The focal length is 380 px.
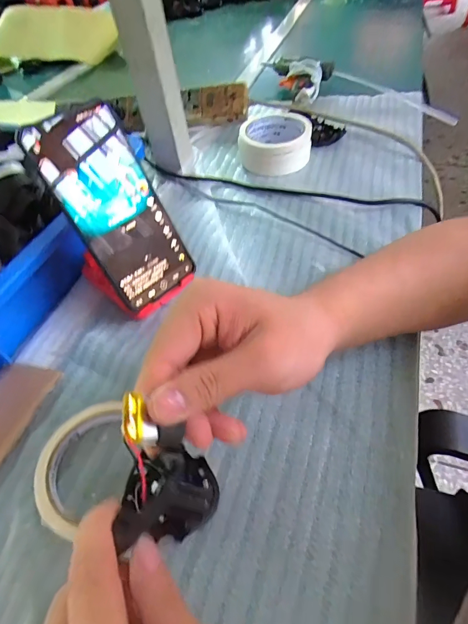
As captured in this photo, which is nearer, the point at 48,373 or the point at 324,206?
the point at 48,373

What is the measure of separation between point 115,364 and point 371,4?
1326 millimetres

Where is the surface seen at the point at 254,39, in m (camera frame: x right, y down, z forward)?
(0.073, -0.961, 1.322)

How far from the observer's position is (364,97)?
65.2 cm

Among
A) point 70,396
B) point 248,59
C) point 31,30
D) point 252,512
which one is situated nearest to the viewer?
point 252,512

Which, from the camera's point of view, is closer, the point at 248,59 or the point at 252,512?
the point at 252,512

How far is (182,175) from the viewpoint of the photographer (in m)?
0.506

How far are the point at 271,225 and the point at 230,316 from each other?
268 mm

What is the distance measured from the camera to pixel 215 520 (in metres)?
0.246

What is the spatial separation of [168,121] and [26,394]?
13.99 inches

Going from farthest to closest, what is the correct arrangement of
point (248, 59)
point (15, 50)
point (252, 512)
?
point (248, 59)
point (15, 50)
point (252, 512)

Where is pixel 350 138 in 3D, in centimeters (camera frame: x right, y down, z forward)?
(17.0, -25.3, 54.7)

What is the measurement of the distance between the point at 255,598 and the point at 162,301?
0.230 metres

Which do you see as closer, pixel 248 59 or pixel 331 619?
pixel 331 619

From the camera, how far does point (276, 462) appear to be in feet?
0.876

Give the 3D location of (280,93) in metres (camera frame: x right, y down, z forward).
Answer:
(0.093, -0.433, 0.742)

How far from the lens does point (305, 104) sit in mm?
622

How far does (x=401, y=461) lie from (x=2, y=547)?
270 millimetres

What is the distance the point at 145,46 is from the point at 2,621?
1.645 ft

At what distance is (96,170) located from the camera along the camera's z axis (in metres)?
0.302

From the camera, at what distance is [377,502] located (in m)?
0.245

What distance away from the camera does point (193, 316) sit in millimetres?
179

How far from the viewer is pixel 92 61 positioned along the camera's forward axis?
94.8 centimetres
